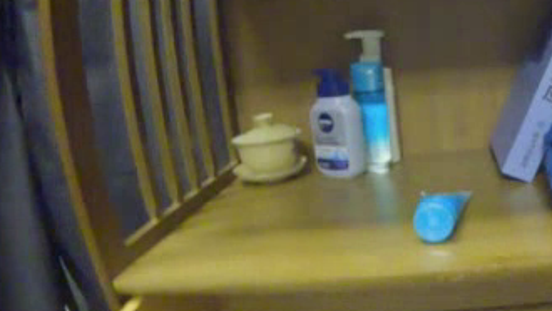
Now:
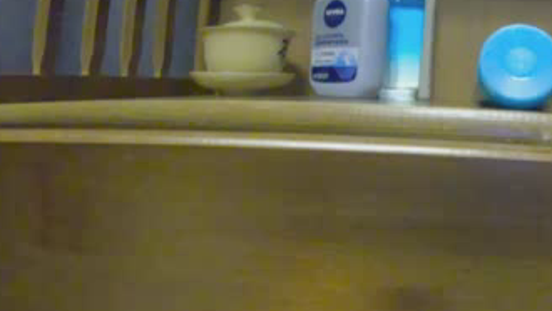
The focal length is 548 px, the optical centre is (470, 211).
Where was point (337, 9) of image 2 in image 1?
[326, 119]
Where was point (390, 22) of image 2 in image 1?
[365, 121]
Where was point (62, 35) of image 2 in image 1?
[157, 183]
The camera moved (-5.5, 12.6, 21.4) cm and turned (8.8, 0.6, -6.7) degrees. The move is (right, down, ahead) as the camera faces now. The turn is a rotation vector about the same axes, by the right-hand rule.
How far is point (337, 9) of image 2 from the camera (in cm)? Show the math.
Same point in image 1: (326, 119)
Lens distortion: too large to triangulate
Estimated depth ~ 37.8 cm
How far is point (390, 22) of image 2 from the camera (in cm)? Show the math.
Same point in image 1: (365, 121)
Lens distortion: too large to triangulate
Estimated depth ~ 40.5 cm
